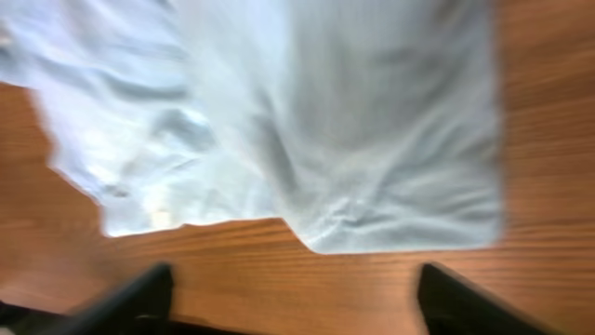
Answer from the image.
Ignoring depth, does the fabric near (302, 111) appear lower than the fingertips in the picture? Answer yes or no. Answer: No.
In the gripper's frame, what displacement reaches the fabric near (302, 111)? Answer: Right by 0.4 cm, up by 2.3 cm and forward by 11.9 cm.
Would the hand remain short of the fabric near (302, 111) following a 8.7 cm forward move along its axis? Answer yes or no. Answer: Yes.
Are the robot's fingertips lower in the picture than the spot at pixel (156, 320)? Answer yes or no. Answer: No.
